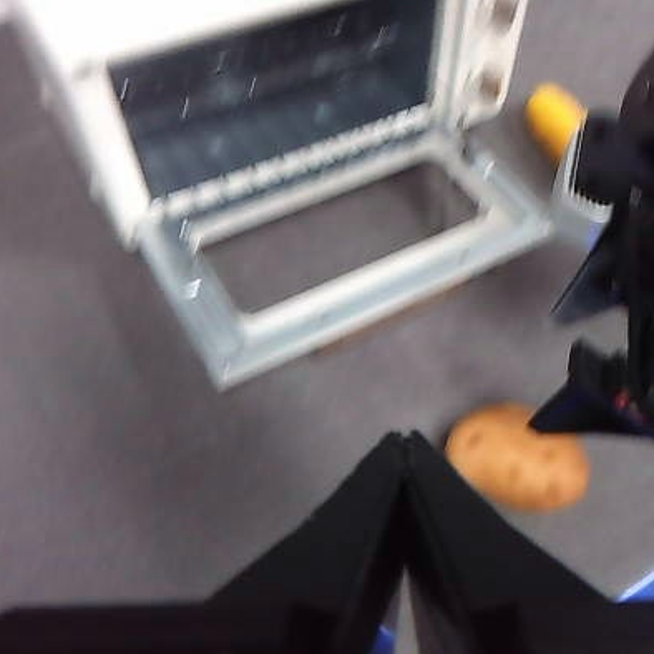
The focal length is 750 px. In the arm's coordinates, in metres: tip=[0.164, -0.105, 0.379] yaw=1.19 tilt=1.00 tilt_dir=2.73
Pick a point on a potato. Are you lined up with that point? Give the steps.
Potato: at (518, 458)
Spot straight below the gripper: below the picture
Offset right in the picture ≈ 0.093 m
Offset up in the picture ≈ 0.165 m
Picture right, in the arm's axes = (cos(yaw), sin(yaw)) = (cos(1.19), sin(1.19)) = (0.372, 0.928)
Picture up, in the arm's axes = (-sin(yaw), cos(yaw)) = (-0.928, 0.372)
Move = offset right × picture right + offset up × picture up = 0.093 × (0.372, 0.928) + 0.165 × (-0.928, 0.372) = (-0.119, 0.148) m
New position = tip + move = (0.164, -0.105) + (-0.119, 0.148) = (0.045, 0.043) m
Distance to move = √((-0.119)² + 0.148²) = 0.190 m
Lined up (within 0.02 m)? 0.190 ≥ 0.02, so no
